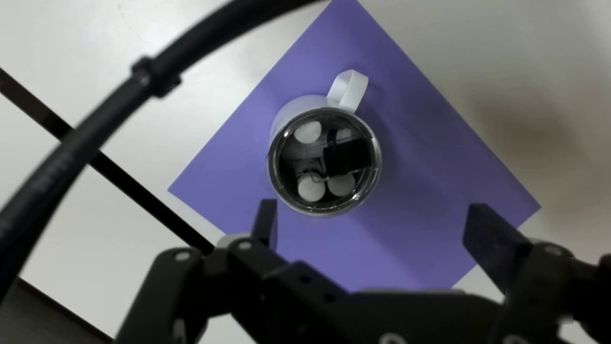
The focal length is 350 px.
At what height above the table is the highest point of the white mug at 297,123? ~101 mm
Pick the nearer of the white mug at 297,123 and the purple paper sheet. the white mug
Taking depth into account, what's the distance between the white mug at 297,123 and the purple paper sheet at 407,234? ~216 mm
